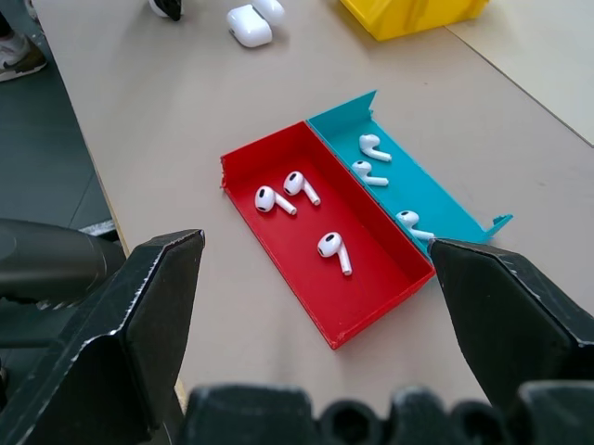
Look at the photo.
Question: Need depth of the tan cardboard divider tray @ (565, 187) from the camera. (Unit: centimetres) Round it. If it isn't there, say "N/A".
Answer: N/A

